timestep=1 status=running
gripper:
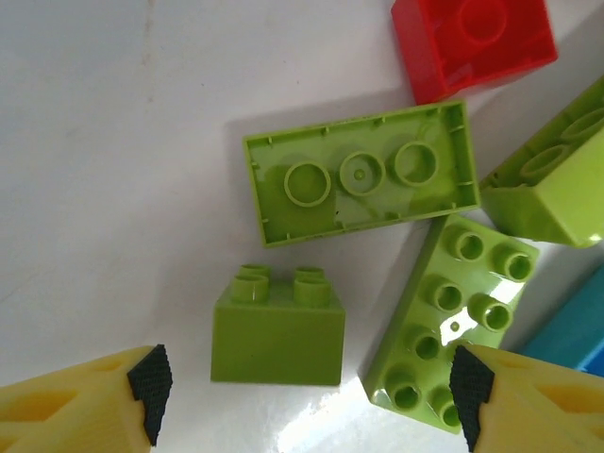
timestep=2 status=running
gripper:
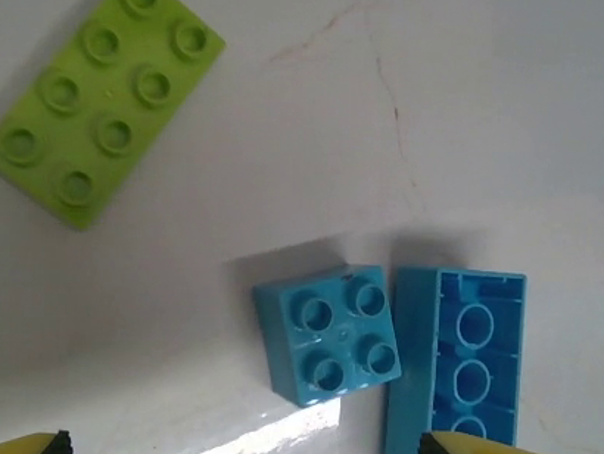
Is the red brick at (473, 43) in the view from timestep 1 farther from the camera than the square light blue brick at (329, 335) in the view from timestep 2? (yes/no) No.
